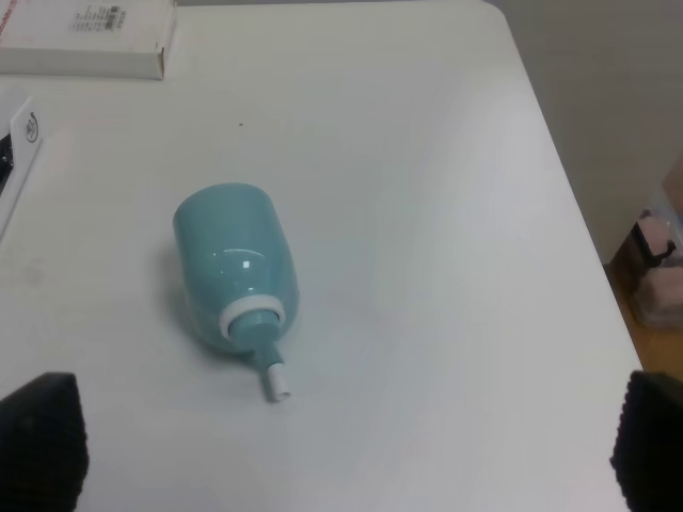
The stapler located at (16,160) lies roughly 433 mm from the fingertips.
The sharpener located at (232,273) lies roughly 231 mm from the fingertips.
